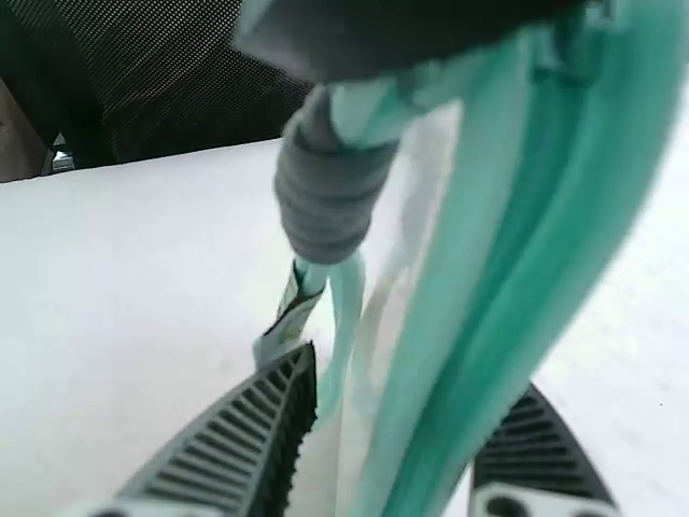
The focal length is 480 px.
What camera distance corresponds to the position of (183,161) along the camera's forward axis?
43.8 cm

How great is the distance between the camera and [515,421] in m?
0.101

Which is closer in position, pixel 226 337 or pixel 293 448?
pixel 293 448

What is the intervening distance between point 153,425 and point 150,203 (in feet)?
0.674

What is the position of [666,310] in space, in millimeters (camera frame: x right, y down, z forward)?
(176, 26, 265)

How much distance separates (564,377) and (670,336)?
63 mm

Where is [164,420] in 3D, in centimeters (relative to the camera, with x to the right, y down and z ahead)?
(-9.2, 8.1, 25.1)

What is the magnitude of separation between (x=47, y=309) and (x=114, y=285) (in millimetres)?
43

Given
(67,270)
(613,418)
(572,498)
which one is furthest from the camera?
(67,270)

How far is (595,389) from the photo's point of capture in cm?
23.6

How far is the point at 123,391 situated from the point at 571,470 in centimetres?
24.5

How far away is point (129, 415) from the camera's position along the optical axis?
10.09 inches

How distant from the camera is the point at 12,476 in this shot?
0.238 metres

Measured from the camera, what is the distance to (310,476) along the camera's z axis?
217 mm

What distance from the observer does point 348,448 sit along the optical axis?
224 millimetres

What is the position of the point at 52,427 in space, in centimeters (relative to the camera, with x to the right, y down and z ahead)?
(-15.3, 8.7, 25.7)

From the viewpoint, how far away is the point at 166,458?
87 mm

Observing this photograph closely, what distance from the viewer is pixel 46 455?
24.5 cm

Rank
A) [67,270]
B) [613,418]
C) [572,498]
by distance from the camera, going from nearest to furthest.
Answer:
[572,498] < [613,418] < [67,270]

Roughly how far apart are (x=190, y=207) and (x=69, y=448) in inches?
7.71

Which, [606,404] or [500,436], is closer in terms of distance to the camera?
[500,436]

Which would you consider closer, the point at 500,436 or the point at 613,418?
the point at 500,436

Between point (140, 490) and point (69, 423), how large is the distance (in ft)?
0.701
